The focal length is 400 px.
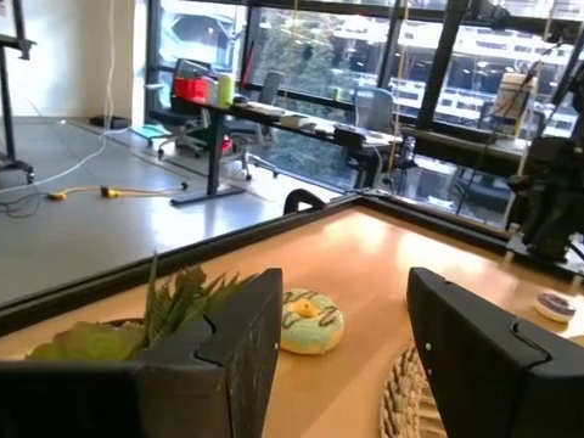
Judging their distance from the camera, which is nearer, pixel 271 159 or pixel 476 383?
pixel 476 383

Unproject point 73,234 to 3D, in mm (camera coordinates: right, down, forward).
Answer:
(-1301, 92, 2378)

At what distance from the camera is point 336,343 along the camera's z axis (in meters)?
0.379

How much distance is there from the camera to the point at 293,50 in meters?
4.060

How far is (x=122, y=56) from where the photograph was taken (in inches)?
180.43

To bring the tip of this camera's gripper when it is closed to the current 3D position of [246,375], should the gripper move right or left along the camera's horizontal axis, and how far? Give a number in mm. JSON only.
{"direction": "left", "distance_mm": 22}

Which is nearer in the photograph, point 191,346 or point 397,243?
point 191,346

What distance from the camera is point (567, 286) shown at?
2.089ft

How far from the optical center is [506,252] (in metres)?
0.715

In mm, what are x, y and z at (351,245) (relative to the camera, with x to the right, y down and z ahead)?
(98, 44, 650)

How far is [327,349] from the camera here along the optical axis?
0.370 metres

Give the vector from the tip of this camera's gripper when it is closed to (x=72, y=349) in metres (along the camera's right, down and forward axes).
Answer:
(-0.141, 0.055, 0.121)

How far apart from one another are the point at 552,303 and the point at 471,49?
3.035 m

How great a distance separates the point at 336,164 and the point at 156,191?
5.350ft

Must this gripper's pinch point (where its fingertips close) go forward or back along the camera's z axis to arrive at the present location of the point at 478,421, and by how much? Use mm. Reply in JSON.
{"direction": "back", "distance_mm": 40}

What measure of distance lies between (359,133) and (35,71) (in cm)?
374.9

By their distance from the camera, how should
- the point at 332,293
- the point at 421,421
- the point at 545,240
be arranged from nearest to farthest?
1. the point at 421,421
2. the point at 332,293
3. the point at 545,240

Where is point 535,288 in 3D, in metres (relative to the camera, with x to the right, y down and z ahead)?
(0.385, 0.111, 0.604)

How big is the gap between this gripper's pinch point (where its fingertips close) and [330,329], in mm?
277

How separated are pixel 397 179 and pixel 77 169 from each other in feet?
8.987

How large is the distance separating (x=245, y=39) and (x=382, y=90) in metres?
1.747

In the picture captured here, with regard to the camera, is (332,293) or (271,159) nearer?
(332,293)

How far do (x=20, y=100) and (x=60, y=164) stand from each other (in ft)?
4.304

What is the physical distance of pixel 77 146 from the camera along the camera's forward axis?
13.453 feet

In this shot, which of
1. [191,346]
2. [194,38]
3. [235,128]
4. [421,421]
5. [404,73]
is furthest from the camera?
[194,38]

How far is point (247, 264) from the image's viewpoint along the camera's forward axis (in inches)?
20.55

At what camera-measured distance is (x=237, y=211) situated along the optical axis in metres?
3.309
